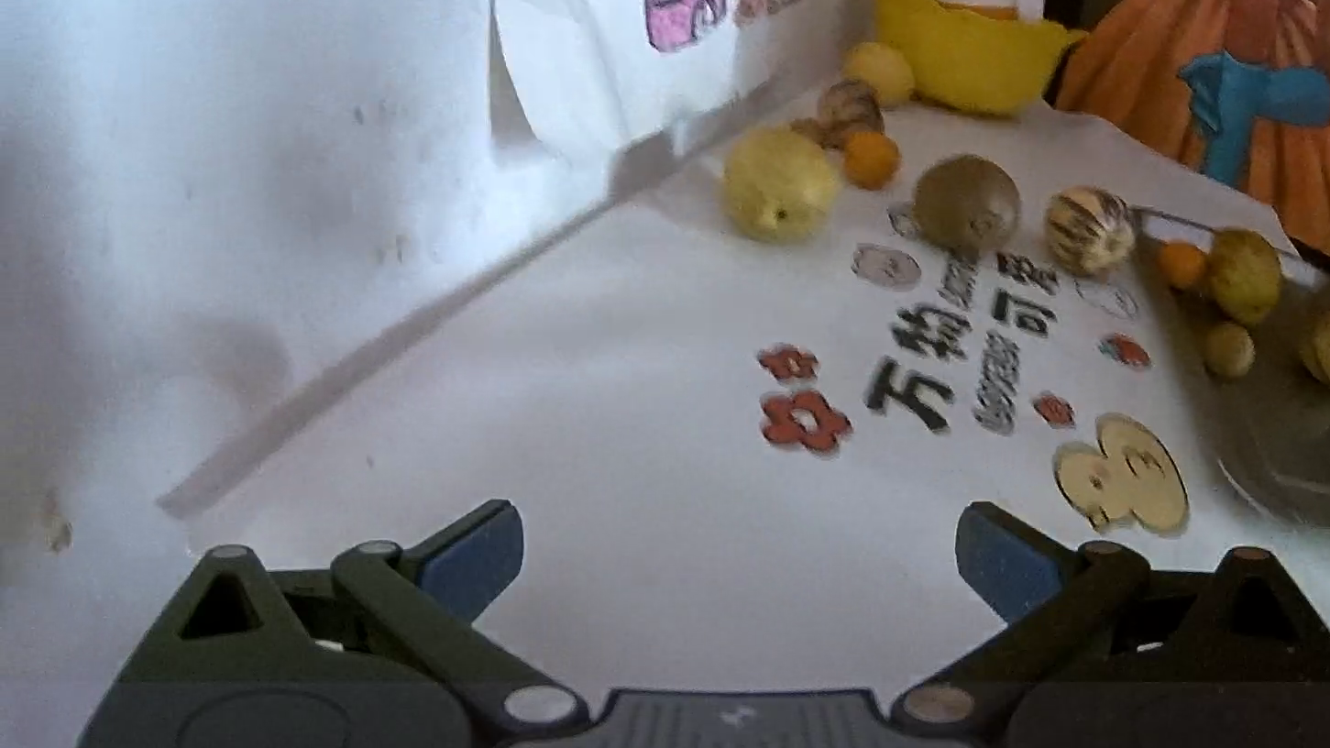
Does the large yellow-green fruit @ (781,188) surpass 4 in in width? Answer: no
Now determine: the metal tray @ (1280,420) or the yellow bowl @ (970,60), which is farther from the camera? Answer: yellow bowl
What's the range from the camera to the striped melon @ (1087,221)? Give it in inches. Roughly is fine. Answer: 13
